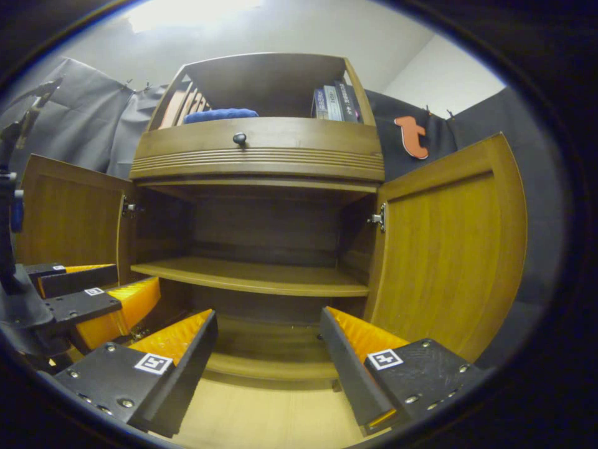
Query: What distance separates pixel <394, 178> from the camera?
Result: 0.804 m.
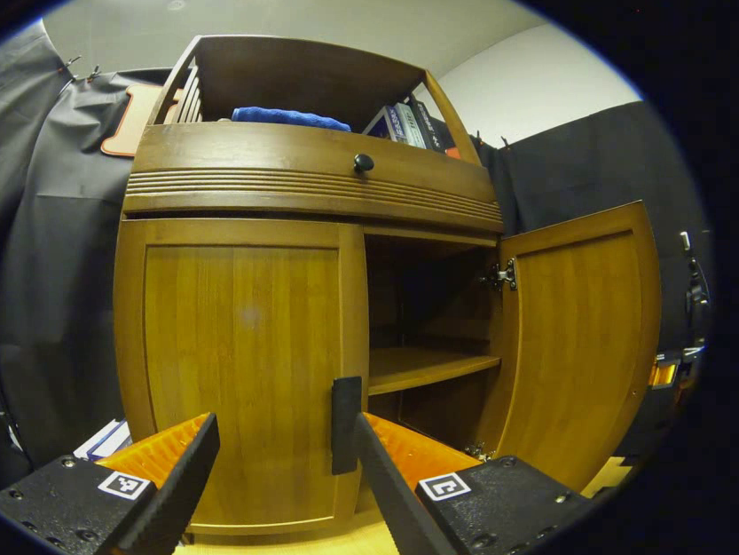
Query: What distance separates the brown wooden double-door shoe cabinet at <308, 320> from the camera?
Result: 0.276 m.
